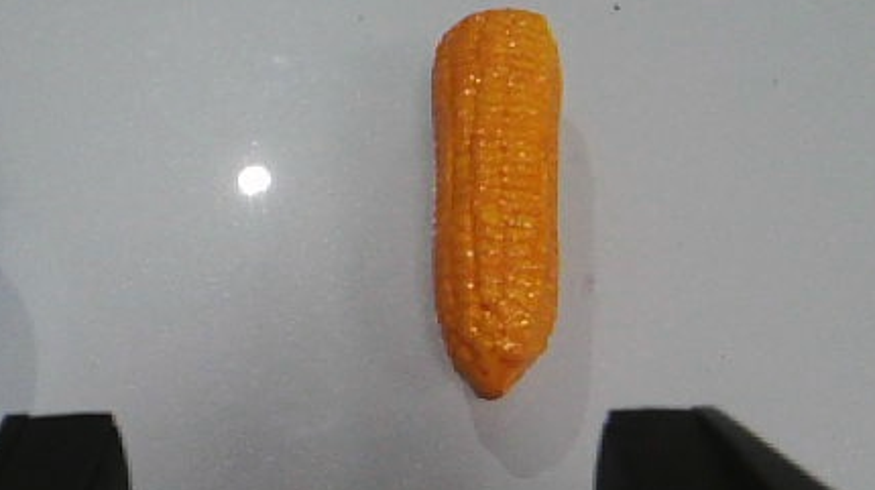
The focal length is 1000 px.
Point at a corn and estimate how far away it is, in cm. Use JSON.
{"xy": [495, 59], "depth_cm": 32.9}
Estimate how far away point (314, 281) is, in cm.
34.9
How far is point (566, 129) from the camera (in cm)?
36.7
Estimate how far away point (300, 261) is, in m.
0.354
